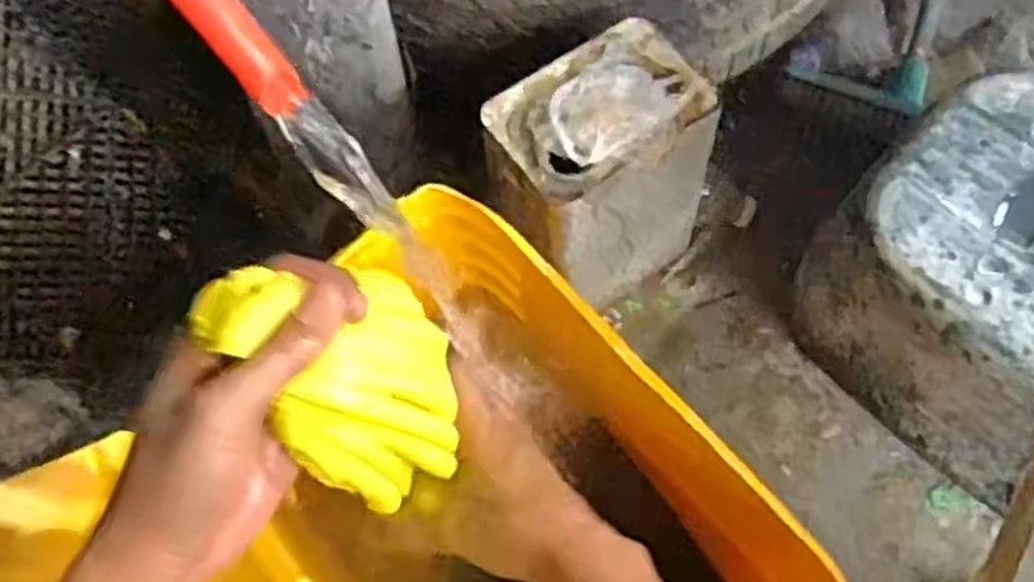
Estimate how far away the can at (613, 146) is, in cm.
72.1
